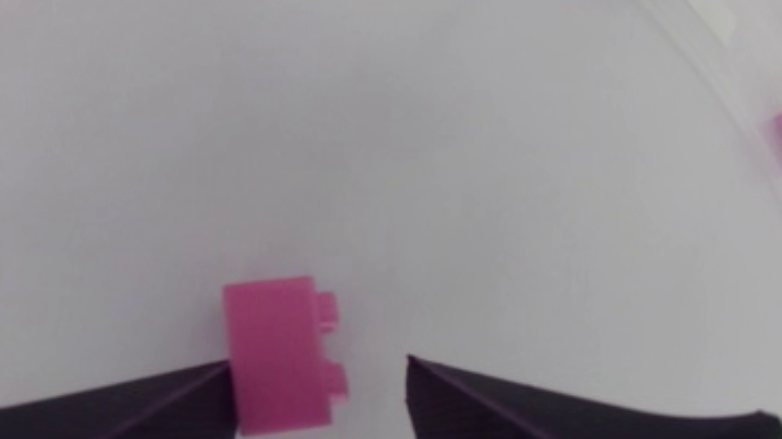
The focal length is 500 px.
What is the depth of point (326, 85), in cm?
14.3
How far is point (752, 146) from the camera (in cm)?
17.2
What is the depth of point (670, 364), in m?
0.14
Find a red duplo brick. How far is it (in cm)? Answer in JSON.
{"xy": [281, 357], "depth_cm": 11.2}
